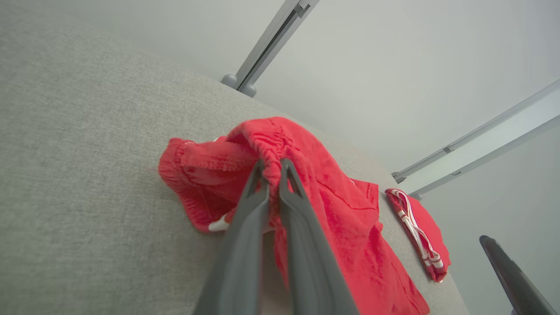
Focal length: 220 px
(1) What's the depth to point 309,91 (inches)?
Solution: Roughly 28.8 in.
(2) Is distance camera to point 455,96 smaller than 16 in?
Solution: No.
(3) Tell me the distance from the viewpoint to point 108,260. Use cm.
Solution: Roughly 12.4 cm.
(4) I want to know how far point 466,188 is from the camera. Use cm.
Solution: Roughly 103.5 cm.
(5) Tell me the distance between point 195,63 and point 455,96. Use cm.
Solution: Roughly 98.5 cm.
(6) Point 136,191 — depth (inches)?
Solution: Roughly 6.2 in.
